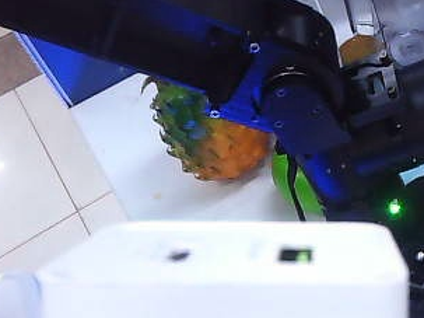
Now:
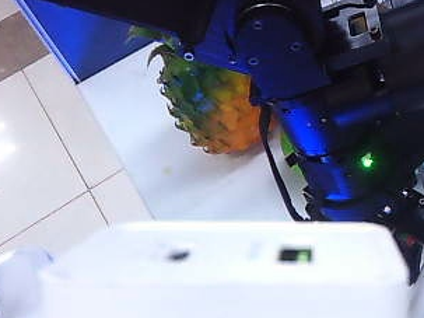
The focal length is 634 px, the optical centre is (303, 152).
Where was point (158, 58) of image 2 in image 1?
[152, 85]
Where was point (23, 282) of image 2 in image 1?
[9, 307]
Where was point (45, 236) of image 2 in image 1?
[31, 257]
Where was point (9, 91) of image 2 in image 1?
[0, 110]
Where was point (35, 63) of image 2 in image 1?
[27, 83]
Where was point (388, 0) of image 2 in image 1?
[380, 33]
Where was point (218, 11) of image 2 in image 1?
moved
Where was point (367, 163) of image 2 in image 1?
moved
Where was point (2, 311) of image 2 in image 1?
out of view
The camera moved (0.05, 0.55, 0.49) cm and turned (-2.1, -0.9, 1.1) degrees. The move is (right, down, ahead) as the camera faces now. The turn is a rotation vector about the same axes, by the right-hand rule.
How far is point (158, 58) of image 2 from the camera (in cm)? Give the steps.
Same point in image 1: (152, 85)
Lens distortion: small
With the camera's turn undone = (152, 85) rotated by (2.1, 0.9, -1.1) degrees = (160, 65)
Disparity in y = 65 - 58 = 7 px, too small to triangulate
Estimated depth ≈ 73.4 cm
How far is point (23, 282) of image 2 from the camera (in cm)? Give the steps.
Same point in image 1: (9, 307)
Lens distortion: small
With the camera's turn undone = (9, 307) rotated by (2.1, 0.9, -1.1) degrees = (26, 287)
Disparity in y = 287 - 282 = 5 px, too small to triangulate
Estimated depth ≈ 58.3 cm
